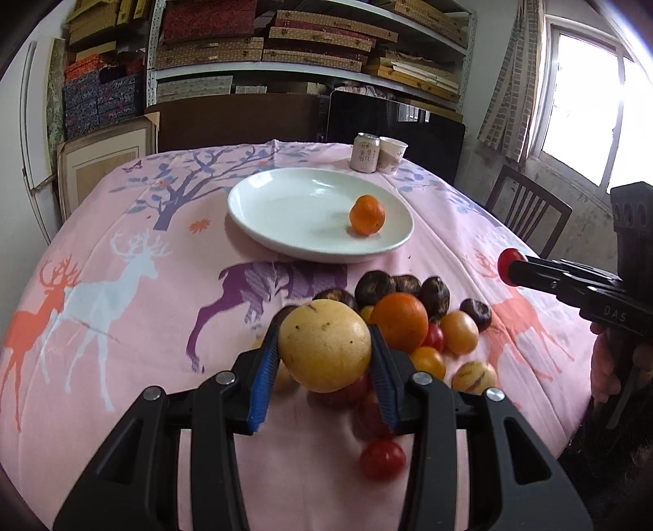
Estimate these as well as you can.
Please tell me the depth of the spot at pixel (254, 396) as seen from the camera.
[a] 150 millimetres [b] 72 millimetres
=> b
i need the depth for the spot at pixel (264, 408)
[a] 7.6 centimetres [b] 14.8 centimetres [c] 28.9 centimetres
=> a
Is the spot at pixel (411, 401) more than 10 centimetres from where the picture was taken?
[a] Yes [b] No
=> b
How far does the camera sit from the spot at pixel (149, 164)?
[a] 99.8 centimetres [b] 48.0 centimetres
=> b
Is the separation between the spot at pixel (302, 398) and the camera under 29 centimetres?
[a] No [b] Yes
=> b
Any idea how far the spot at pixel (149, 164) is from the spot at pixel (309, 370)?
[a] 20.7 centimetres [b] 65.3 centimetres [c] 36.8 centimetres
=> b
